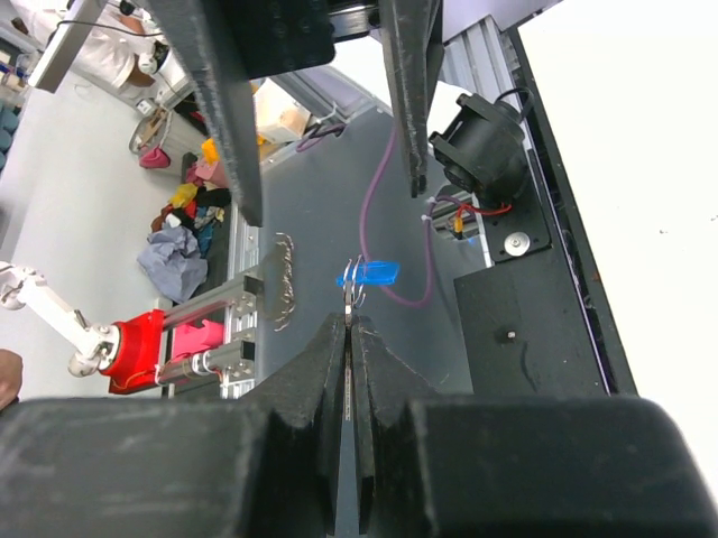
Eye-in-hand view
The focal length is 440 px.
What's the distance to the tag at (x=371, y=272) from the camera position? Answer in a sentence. Looking through the camera, the tag at (x=371, y=272) is about 0.167m away.
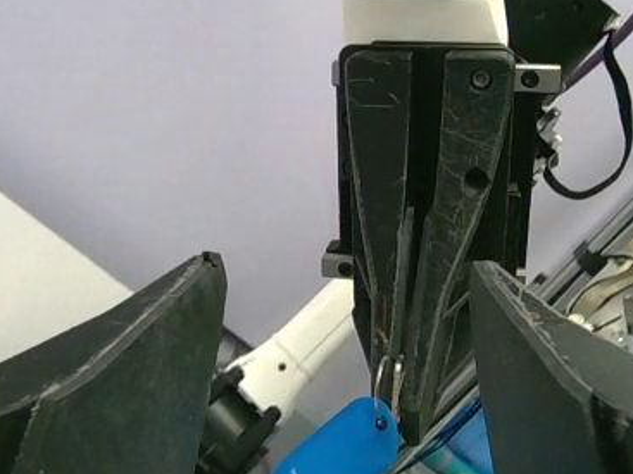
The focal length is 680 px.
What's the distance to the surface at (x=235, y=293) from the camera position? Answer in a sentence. Looking through the camera, the surface at (x=235, y=293) is about 0.911m away.
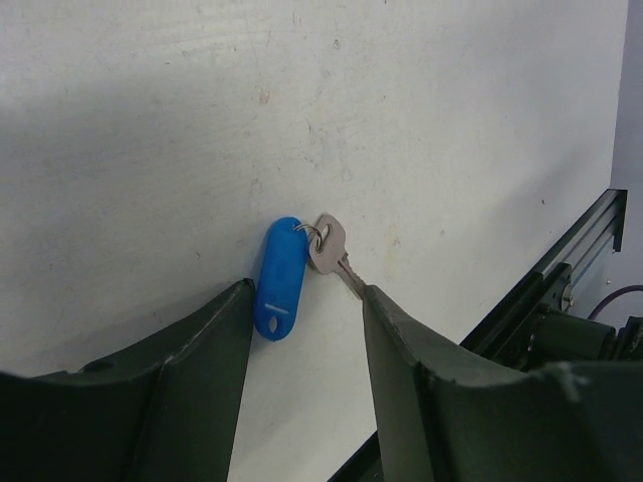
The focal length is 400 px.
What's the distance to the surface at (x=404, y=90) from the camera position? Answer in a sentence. Looking through the camera, the surface at (x=404, y=90) is about 0.195m away.
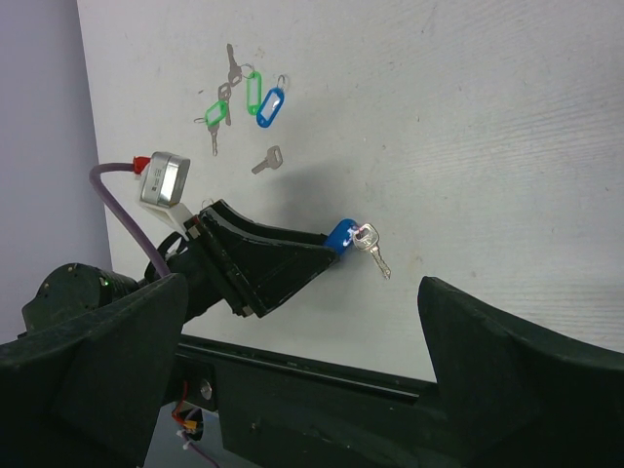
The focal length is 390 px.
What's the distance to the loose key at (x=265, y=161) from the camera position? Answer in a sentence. Looking through the camera, the loose key at (x=265, y=161) is about 0.438m away.
